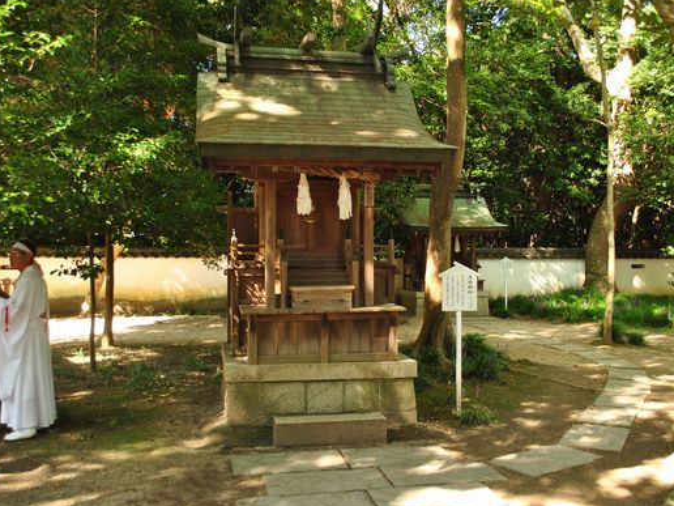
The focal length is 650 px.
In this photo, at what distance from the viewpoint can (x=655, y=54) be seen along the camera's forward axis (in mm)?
15583

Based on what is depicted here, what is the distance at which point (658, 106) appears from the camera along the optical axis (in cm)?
1704

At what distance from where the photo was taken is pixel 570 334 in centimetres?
1495

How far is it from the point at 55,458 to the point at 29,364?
1.14 meters

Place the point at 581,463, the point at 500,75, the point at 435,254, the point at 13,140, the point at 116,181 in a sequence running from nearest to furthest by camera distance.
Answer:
1. the point at 581,463
2. the point at 13,140
3. the point at 116,181
4. the point at 435,254
5. the point at 500,75

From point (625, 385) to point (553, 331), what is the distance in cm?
636

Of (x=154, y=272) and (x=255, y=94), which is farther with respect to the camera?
(x=154, y=272)

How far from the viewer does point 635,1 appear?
15.0 ft

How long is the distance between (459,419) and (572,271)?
52.1 ft

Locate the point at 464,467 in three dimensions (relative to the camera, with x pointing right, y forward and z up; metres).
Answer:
(1.14, 5.75, -1.92)

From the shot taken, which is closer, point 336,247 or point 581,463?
point 581,463

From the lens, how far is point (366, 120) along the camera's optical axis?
780cm

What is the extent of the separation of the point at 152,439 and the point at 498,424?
152 inches

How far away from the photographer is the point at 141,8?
10.9 m

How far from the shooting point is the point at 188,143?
1156 cm

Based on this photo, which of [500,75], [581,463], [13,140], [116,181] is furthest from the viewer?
[500,75]

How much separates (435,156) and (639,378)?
5245 mm

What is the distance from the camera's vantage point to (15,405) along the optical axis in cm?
662

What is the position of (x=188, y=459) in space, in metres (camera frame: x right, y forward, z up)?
(-1.38, 6.05, -1.92)

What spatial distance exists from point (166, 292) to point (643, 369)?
13144 mm

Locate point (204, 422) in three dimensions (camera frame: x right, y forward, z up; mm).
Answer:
(-1500, 7371, -1924)

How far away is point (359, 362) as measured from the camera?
7374mm
